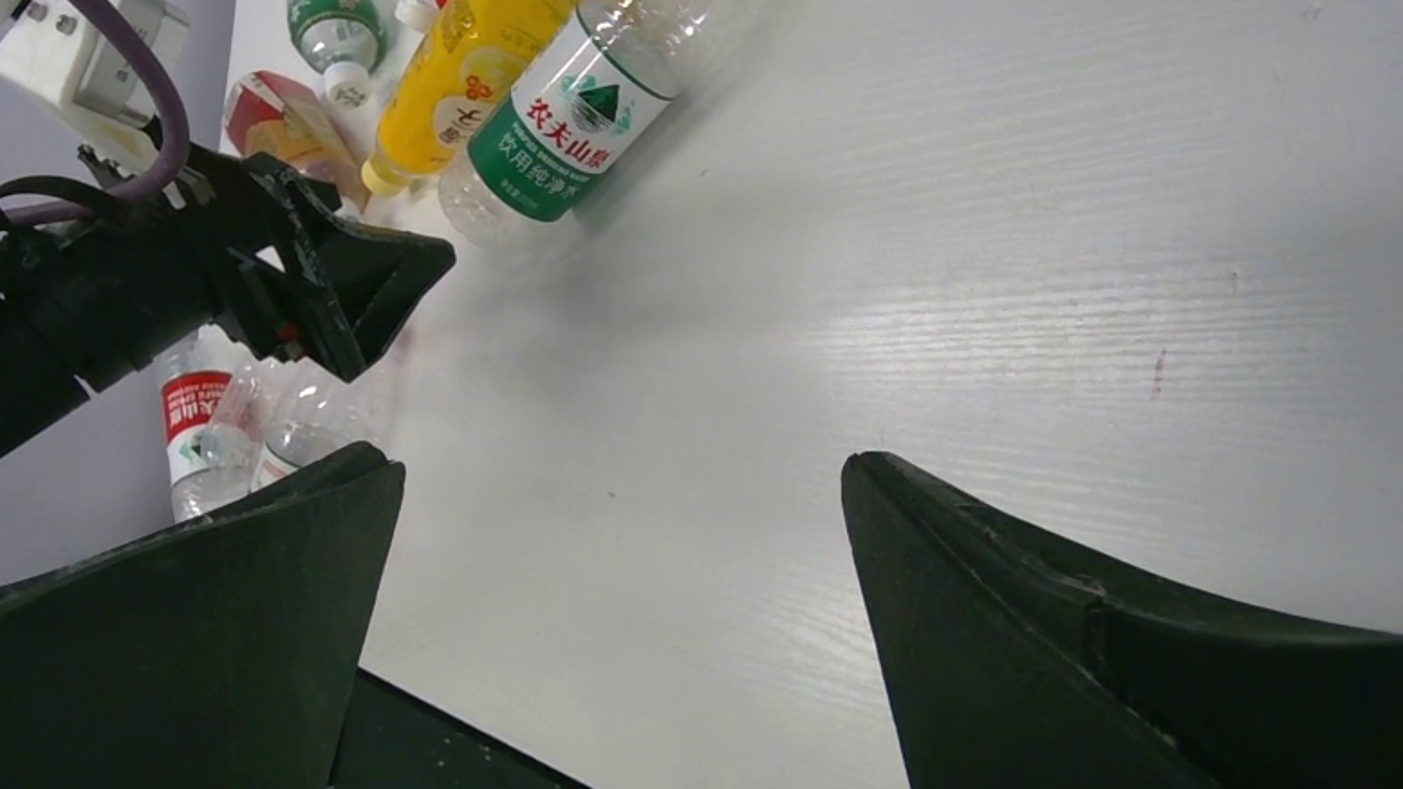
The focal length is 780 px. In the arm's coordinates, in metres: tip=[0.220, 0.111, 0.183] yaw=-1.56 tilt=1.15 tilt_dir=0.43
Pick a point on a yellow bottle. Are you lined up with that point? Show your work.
Yellow bottle: pixel (511, 4)
Going straight down, the gripper lands at: (953, 451)
Error right in the picture ≈ -0.182 m
Error up in the picture ≈ 0.217 m
Picture right, in the arm's axes = (cos(yaw), sin(yaw)) = (cos(-1.56), sin(-1.56)) = (0.011, -1.000)
Picture up, in the arm's axes = (-sin(yaw), cos(yaw)) = (1.000, 0.011)
Move = error right × picture right + error up × picture up = -0.182 × (0.011, -1.000) + 0.217 × (1.000, 0.011) = (0.215, 0.184) m
New position = tip + move = (0.220, 0.111) + (0.215, 0.184) = (0.435, 0.295) m
Length of the move = √(0.215² + 0.184²) = 0.283 m
Lined up (within 0.02 m)? 0.283 ≥ 0.02, so no
